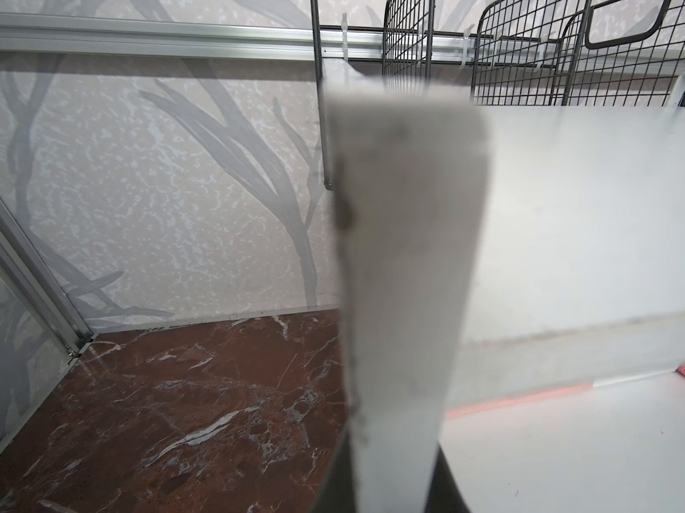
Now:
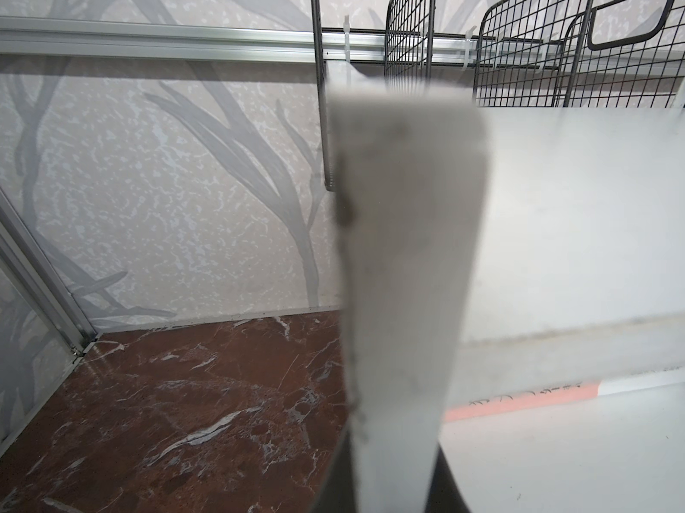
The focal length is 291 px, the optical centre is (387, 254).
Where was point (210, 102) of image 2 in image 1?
[206, 100]
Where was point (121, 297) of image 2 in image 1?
[117, 297]
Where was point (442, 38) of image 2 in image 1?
[441, 37]
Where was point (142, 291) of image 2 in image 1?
[138, 291]
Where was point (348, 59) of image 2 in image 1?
[346, 57]
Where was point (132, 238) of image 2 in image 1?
[128, 237]
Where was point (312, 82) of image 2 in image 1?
[310, 80]
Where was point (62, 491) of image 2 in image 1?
[59, 493]
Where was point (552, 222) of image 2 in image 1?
[557, 223]
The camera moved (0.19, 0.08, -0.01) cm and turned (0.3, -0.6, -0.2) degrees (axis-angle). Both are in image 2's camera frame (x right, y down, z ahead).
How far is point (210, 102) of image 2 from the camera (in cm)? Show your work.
Same point in image 1: (206, 100)
Lens distortion: small, but non-square pixels can throw off triangulation
Depth by eye ≈ 37.8 cm
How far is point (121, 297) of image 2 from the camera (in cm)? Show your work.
Same point in image 1: (117, 297)
Lens distortion: small
Corrected for the turn = (117, 297) rotated by (-0.3, 0.6, 0.2) degrees = (122, 297)
Shift in x = 122 − 121 = 1 px, too small to triangulate
Depth by eye ≈ 48.6 cm
